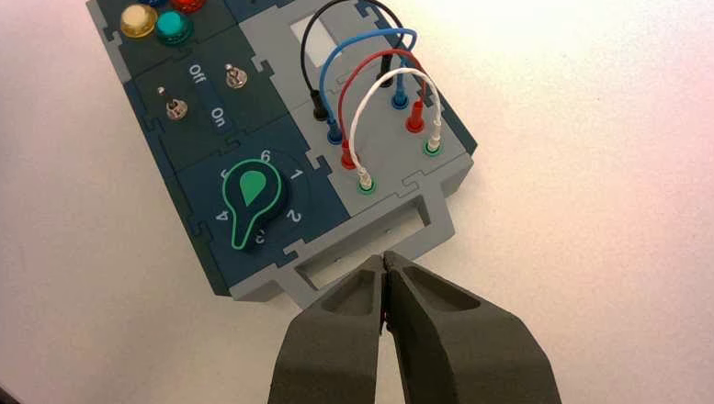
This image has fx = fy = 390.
Of pixel (396,284) and pixel (113,206), the lower depth value goes to pixel (396,284).
Pixel (414,284) lies at roughly 10.8 cm from the camera.
Of pixel (494,208) and pixel (298,195), nearest the camera position is pixel (298,195).
Measured point to point, pixel (38,83) and pixel (414,284) are 52.3 cm apart.
The actual distance between pixel (210,365) and pixel (396,284) is close to 29.4 cm.
The camera is separated from pixel (38,83) by 43.6 cm.
Along the camera's viewing axis, pixel (210,365) is 34.3 cm out.
